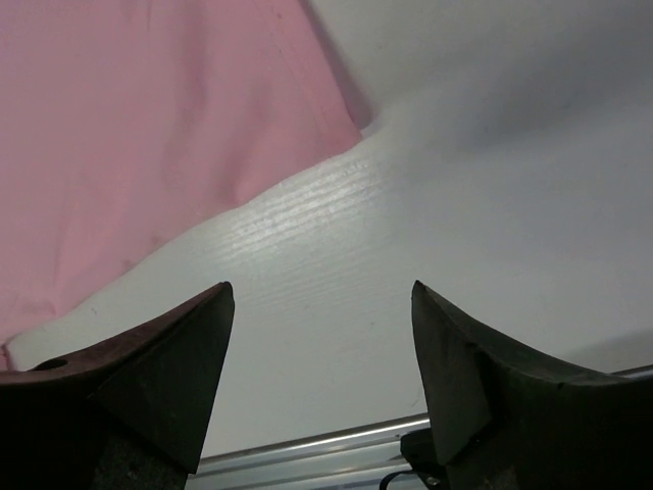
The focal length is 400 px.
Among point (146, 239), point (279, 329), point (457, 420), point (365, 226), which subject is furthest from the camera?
point (279, 329)

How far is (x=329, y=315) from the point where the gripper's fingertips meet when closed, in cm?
11.6

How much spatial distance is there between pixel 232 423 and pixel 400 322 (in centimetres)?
18.8

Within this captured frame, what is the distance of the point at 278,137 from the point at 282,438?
0.851ft

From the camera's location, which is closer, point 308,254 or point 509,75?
point 509,75

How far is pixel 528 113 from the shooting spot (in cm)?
18.1

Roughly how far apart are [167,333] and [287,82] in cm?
13.9

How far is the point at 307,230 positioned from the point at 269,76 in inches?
3.32

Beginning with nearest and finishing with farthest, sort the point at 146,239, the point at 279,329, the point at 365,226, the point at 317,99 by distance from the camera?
the point at 317,99 → the point at 365,226 → the point at 146,239 → the point at 279,329

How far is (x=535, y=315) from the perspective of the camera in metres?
0.235

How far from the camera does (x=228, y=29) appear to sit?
0.183 meters

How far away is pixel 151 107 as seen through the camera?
209mm

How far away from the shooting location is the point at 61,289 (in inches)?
11.48

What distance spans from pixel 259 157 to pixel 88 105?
98mm

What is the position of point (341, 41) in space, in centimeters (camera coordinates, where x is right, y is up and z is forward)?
(0.3, 9.0, 17.9)

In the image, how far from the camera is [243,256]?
24.9 centimetres

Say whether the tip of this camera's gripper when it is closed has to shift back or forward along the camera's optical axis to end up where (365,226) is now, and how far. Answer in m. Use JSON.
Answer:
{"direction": "forward", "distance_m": 0.075}

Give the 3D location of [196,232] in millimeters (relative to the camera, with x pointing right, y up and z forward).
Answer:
(-85, 7, 246)

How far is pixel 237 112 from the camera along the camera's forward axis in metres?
0.203

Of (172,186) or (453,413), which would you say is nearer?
(453,413)

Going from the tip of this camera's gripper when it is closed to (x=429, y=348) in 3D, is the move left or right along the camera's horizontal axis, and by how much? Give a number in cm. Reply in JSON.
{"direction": "right", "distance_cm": 3.3}

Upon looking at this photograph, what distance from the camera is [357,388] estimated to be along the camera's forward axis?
293mm

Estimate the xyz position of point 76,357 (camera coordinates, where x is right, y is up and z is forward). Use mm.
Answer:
(-52, -23, 79)

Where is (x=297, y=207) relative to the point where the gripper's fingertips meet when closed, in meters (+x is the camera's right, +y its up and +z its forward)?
(-0.016, 0.038, 0.076)

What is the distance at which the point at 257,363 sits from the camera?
0.298 meters

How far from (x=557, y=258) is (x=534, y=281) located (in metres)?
0.018

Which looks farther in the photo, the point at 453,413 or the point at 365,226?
the point at 365,226
